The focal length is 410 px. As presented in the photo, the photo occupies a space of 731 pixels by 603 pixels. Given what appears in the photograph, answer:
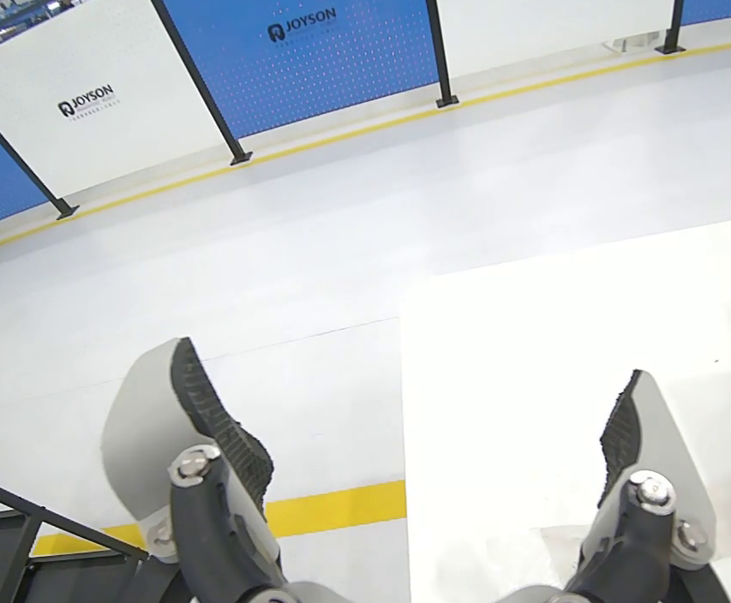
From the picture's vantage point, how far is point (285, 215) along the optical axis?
2.148 m

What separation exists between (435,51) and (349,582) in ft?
8.883

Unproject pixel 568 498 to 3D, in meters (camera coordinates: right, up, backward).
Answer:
(0.152, -0.147, -0.278)

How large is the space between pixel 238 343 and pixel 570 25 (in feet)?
8.359

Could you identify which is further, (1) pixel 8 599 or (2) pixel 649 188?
(2) pixel 649 188

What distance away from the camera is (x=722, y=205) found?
134.5cm

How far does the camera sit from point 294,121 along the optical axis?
2.812 metres

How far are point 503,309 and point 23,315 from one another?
253.4 centimetres

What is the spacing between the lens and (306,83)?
266.4 centimetres

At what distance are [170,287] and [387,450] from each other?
1.361 meters

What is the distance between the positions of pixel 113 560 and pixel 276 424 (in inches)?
21.65

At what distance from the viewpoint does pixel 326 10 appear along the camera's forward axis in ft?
7.927

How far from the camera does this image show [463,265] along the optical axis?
1496 millimetres

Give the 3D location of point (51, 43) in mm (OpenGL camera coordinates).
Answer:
(-1740, 1433, -2503)

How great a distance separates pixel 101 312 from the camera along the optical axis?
196.0 centimetres

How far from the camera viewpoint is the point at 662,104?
1944 mm

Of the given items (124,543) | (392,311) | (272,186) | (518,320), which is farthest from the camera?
(272,186)

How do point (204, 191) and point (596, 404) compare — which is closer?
point (596, 404)

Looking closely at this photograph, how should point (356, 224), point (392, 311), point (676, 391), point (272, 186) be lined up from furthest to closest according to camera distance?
point (272, 186) → point (356, 224) → point (392, 311) → point (676, 391)

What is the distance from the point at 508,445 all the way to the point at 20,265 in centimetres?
322.4

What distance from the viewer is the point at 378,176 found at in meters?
2.187

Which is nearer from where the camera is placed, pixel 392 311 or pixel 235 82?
pixel 392 311

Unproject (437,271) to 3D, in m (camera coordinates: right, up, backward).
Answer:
(0.263, 0.108, -1.509)
